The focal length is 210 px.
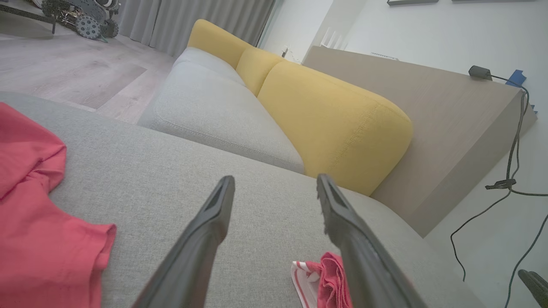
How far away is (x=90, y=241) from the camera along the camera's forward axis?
0.574 feet

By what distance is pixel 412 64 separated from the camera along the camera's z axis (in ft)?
3.04

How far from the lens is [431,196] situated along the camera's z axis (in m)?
0.75

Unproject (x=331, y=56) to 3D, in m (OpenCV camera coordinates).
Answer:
(0.416, -0.778, 1.503)

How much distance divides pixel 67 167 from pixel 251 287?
25.8cm

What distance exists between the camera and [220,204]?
8.1 centimetres

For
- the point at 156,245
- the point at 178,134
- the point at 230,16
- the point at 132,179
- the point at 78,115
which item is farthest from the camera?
the point at 230,16

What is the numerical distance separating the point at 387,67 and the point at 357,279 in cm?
125.1

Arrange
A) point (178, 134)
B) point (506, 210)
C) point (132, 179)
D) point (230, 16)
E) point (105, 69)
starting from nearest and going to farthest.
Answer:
1. point (132, 179)
2. point (178, 134)
3. point (506, 210)
4. point (105, 69)
5. point (230, 16)

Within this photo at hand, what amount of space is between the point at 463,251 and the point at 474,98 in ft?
1.98

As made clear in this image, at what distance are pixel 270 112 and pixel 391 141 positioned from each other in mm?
761

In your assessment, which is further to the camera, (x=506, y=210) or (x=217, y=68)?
(x=217, y=68)

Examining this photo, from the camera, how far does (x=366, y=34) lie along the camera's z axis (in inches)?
64.60

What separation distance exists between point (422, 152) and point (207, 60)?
5.839 feet

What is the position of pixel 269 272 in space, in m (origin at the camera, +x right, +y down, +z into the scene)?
(-0.005, 0.131, 0.251)

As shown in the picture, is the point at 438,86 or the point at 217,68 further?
the point at 217,68

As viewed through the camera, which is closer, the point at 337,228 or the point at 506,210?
the point at 337,228

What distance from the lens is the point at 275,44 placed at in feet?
8.41

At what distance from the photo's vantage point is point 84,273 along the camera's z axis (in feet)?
0.47

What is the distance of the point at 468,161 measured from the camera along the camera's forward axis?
0.70 meters

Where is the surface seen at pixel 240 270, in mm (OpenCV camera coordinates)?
(-38, 121, 235)

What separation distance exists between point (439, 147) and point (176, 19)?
3.56 metres

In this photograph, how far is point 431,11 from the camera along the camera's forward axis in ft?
3.94
